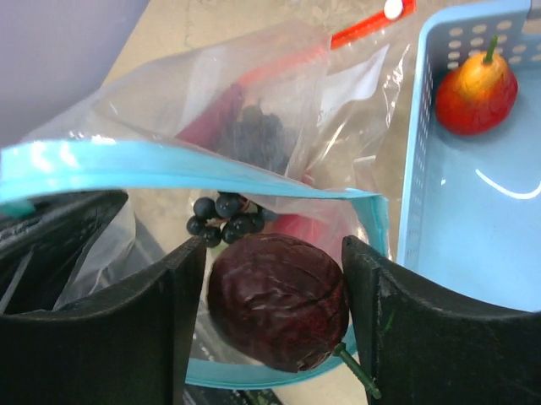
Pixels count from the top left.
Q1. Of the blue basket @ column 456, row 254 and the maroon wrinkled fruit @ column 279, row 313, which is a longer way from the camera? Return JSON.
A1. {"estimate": "blue basket"}

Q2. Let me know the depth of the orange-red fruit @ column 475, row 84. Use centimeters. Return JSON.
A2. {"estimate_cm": 22.9}

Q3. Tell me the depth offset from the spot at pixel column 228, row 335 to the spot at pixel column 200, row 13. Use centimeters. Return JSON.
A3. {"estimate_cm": 31.8}

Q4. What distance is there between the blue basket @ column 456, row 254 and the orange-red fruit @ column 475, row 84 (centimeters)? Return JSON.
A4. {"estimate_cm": 14.0}

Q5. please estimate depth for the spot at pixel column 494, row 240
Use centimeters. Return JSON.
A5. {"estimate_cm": 27.5}

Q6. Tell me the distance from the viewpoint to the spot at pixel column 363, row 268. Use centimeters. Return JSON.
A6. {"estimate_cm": 11.4}

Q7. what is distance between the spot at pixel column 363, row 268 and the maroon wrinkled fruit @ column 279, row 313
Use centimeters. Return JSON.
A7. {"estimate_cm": 3.3}

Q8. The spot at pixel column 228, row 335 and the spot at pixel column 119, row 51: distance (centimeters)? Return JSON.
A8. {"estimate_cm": 57.4}

